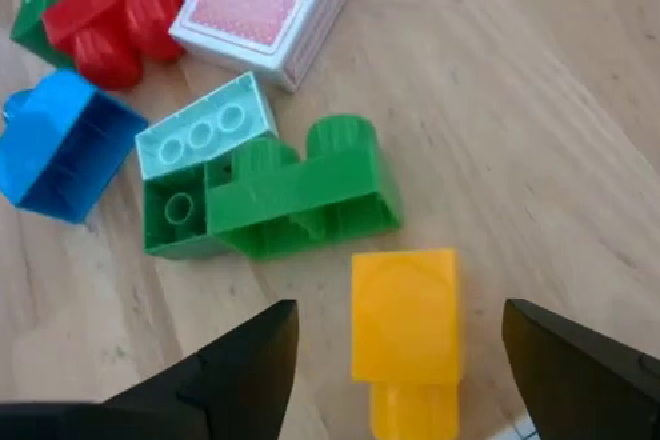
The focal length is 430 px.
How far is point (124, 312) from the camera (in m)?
0.193
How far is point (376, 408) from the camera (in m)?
0.124
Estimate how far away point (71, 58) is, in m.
0.225
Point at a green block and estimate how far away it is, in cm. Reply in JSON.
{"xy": [295, 206], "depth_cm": 14.1}
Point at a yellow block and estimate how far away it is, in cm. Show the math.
Location: (407, 332)
Edges: (353, 354), (462, 350)
Size in the image = √((462 - 353)² + (354 - 350)²) = 109 px
Actual size ≈ 3.0 cm
Depth = focal length × actual size / size in the image = 430 × 3.0 / 109 = 11.8 cm
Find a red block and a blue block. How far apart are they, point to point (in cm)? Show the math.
Red block: pixel (106, 31), depth ≈ 20.2 cm
Blue block: pixel (43, 180), depth ≈ 20.1 cm
Offset in the image plane ≈ 7.7 cm
Depth offset = 20.2 - 20.1 = 0.1 cm
Total distance = √(offset in the image plane² + depth offset²) = √(7.7² + 0.1²) = 7.7 cm
